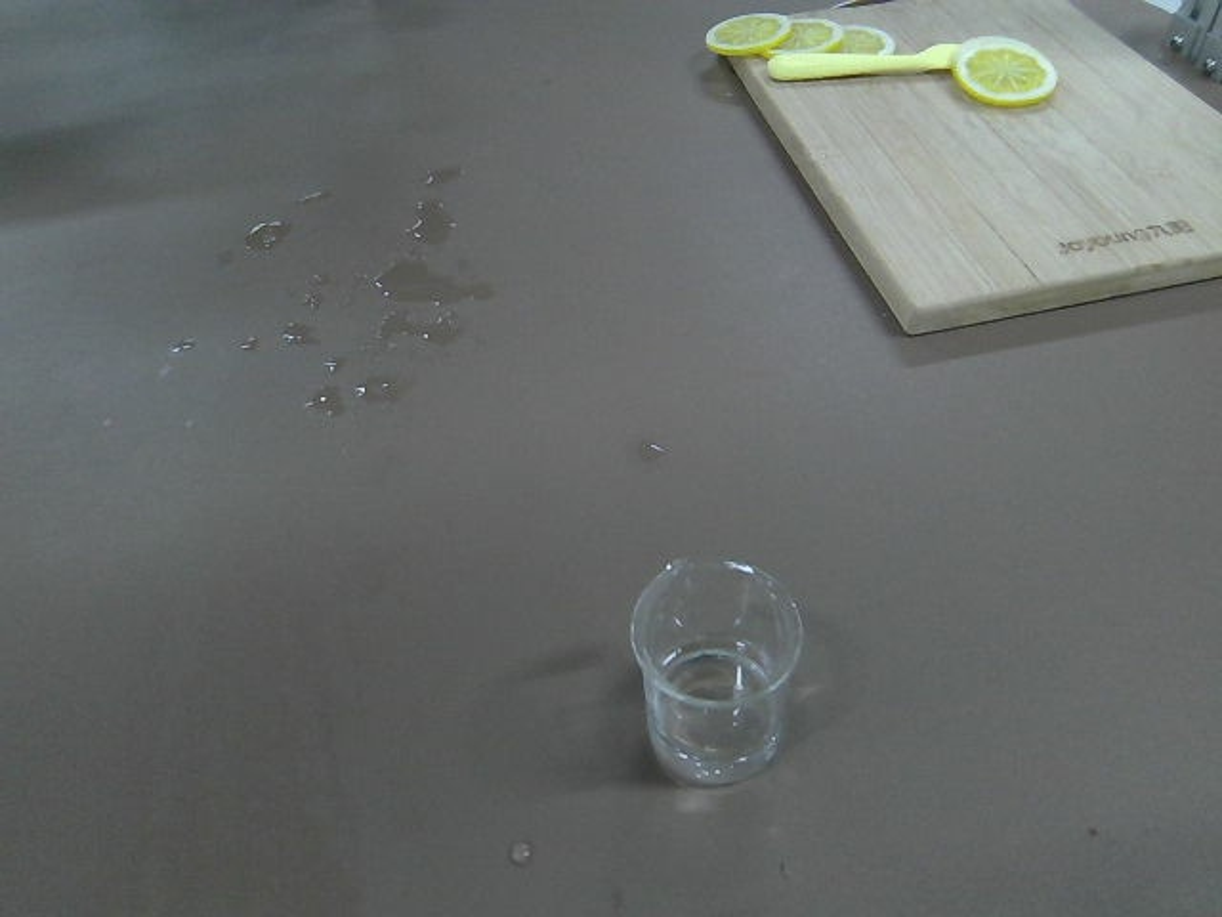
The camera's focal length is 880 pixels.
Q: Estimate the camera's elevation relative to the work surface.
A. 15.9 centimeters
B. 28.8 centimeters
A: B. 28.8 centimeters
